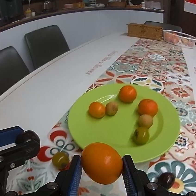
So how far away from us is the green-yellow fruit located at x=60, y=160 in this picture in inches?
7.8 inches

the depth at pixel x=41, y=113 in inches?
13.0 inches

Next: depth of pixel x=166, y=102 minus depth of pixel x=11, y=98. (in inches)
-4.6 inches

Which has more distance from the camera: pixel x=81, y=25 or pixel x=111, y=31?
pixel x=111, y=31

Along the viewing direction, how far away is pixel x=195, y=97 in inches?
13.5 inches

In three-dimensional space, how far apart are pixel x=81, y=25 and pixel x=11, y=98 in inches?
56.4 inches

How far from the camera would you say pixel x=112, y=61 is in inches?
22.4 inches

